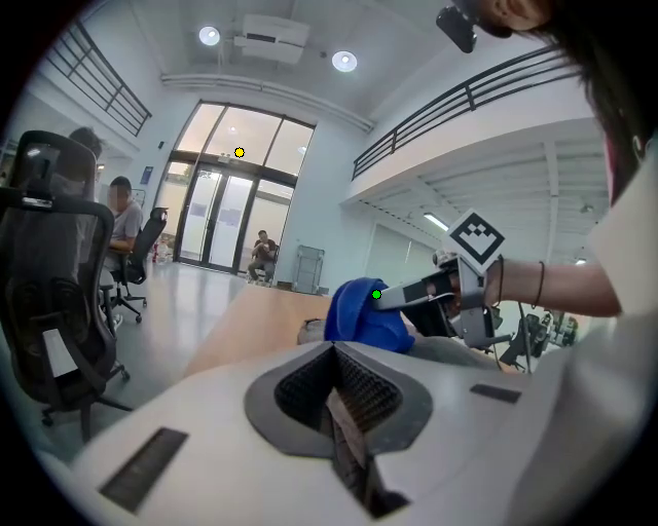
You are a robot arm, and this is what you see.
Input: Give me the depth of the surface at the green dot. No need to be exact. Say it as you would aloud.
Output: Twenty-one centimetres.
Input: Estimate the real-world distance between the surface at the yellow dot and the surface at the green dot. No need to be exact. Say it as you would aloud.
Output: Four hundred eighty-four centimetres.
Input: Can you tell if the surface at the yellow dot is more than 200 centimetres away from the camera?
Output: Yes.
